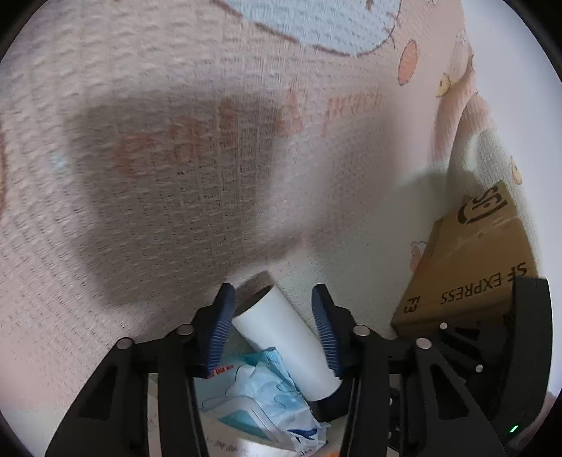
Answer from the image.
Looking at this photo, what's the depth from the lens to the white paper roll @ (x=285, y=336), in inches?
5.4 in
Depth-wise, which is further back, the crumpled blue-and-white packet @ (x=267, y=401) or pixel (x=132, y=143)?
the crumpled blue-and-white packet @ (x=267, y=401)
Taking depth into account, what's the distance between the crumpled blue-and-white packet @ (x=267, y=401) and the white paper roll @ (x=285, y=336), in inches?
1.9 in
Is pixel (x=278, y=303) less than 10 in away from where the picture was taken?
yep
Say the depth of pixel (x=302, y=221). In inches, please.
6.8 in
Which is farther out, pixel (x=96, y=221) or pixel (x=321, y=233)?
pixel (x=321, y=233)
